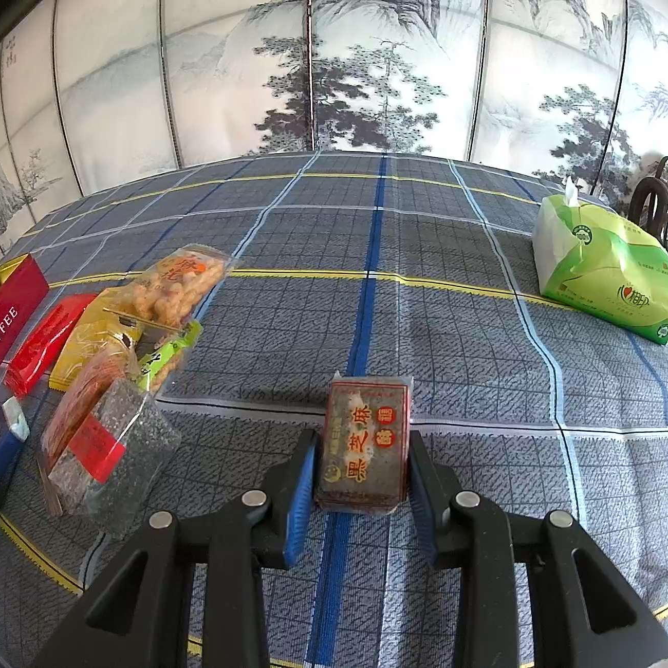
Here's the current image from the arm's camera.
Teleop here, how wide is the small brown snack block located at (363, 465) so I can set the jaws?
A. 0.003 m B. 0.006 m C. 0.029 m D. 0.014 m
C. 0.029 m
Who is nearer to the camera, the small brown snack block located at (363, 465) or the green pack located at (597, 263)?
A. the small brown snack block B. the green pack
A. the small brown snack block
